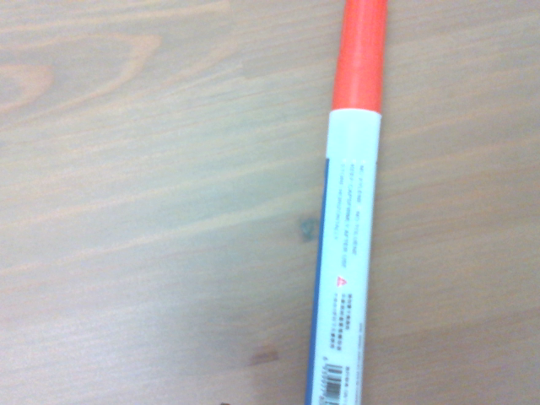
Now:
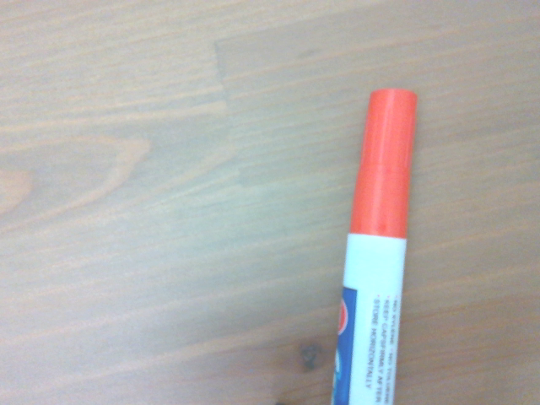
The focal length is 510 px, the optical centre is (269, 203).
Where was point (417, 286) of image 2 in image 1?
[402, 164]
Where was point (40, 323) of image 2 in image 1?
[62, 203]
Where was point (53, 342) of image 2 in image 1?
[75, 219]
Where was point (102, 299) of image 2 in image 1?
[120, 180]
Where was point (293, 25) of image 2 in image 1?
out of view
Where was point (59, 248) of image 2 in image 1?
[79, 135]
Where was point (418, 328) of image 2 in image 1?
[402, 201]
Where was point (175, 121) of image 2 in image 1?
[183, 18]
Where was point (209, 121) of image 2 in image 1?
[215, 19]
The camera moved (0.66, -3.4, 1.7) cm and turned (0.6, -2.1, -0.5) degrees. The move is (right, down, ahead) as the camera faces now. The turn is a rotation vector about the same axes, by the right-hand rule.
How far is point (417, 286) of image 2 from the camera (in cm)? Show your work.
Match in image 1: (402, 164)
Lens distortion: small
Without the rotation = (402, 164) rotated by (-0.6, 2.1, 0.5) degrees = (422, 170)
Parallax in y = 170 − 286 = -116 px
Pixels from centre = 170 − 203 = -33 px
Depth = (focal length × move down − pixels from centre × move ahead) / parallax = (510 × (-3.4) − (-33) × 1.7) / (-116) = (-1734 − (-56.1)) / (-116) = -1677.9 / (-116) = 14.5 cm
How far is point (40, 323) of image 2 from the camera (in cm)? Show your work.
Match in image 1: (62, 203)
Lens distortion: small
Without the rotation = (62, 203) rotated by (-0.6, 2.1, 0.5) degrees = (83, 207)
Parallax in y = 207 − 323 = -116 px
Pixels from centre = 207 − 203 = 4 px
Depth = (focal length × move down − pixels from centre × move ahead) / parallax = (510 × (-3.4) − 4 × 1.7) / (-116) = (-1734 − 6.8) / (-116) = -1740.8 / (-116) = 15.0 cm
